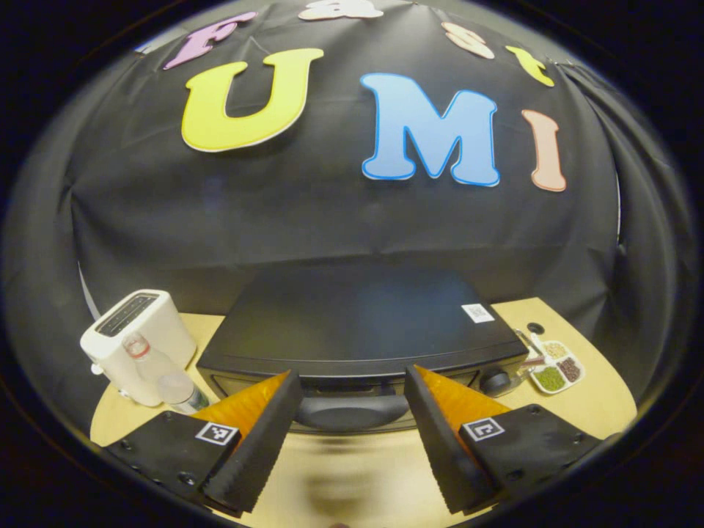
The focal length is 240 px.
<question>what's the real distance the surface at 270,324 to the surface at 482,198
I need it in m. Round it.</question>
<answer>~0.53 m.</answer>
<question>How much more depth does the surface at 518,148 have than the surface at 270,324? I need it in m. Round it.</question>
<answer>~0.20 m.</answer>
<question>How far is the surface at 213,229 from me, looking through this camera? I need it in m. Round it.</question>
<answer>~0.45 m.</answer>
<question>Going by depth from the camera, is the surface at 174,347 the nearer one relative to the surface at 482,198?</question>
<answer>Yes.</answer>
